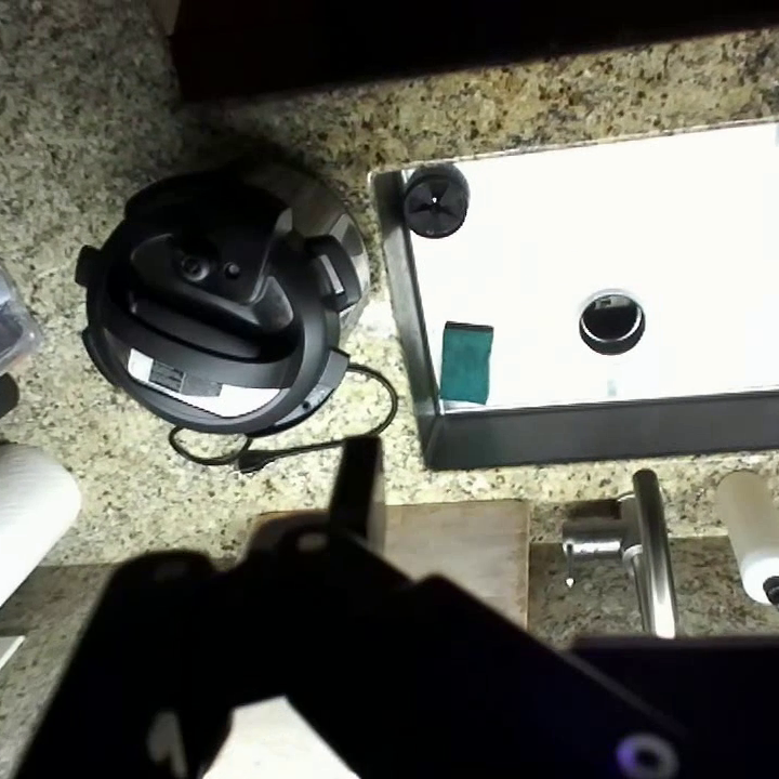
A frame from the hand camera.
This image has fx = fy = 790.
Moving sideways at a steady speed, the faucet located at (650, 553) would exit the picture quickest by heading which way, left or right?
right
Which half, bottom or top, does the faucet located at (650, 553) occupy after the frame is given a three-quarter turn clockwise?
top
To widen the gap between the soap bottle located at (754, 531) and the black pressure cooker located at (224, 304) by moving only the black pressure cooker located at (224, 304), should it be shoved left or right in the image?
left
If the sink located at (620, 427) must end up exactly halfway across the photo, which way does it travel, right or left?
left
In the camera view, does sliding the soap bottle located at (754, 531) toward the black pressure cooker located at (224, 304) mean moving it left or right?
left
